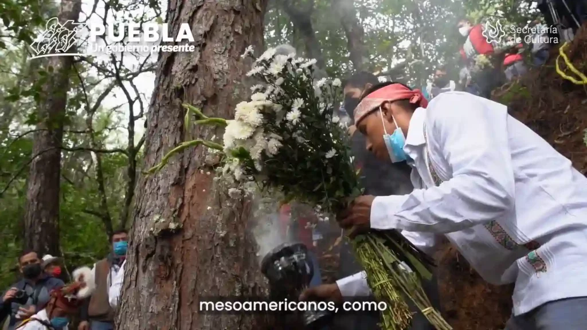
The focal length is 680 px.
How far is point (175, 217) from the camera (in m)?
2.188
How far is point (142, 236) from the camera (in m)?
2.224
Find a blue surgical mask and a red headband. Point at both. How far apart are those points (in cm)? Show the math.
Blue surgical mask: at (394, 141), depth ≈ 198.9 cm
Red headband: at (387, 97), depth ≈ 200.3 cm
Offset across the image ≈ 13.2 cm
Depth offset = 200.3 − 198.9 = 1.4 cm
Straight-line distance = √(offset across the image² + depth offset²) = √(13.2² + 1.4²) = 13.3 cm
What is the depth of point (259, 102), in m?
1.853
